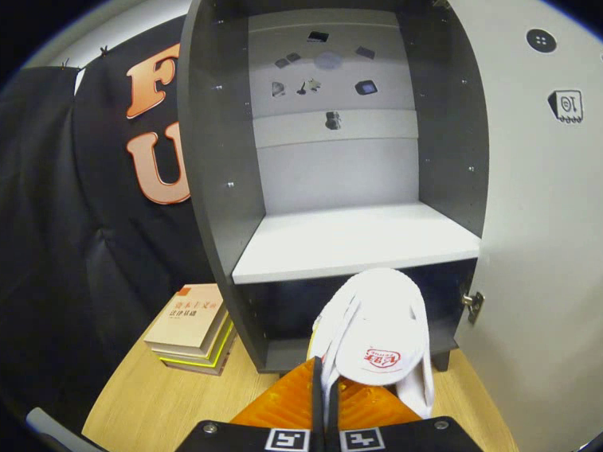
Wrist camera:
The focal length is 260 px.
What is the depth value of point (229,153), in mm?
I'd say 353 millimeters.

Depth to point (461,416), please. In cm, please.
About 24.8 centimeters.

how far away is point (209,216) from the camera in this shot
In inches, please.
That's 11.1 inches.

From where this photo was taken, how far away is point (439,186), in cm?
42.9 centimeters, roughly.

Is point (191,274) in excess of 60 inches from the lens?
No.

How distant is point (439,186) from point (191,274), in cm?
That's roughly 77.1 centimeters.

